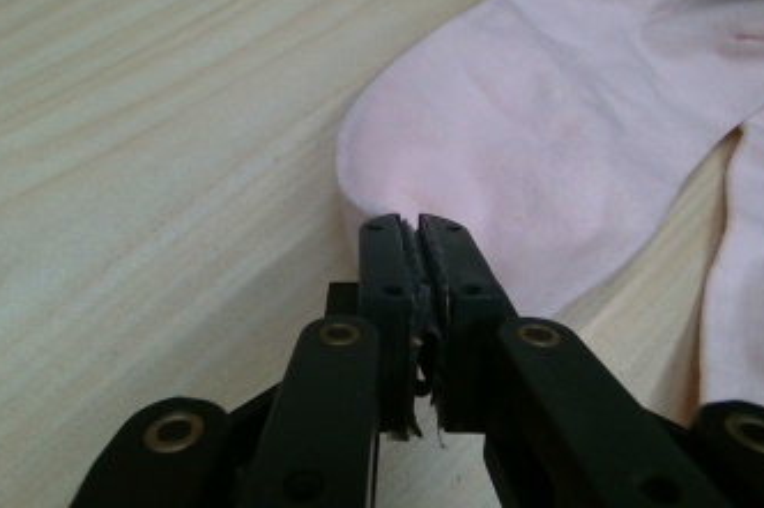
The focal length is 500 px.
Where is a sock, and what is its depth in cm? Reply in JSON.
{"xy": [532, 129], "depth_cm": 13.0}
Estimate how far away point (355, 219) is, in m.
0.120
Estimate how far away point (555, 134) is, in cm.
13.0
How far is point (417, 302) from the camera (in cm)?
8.3
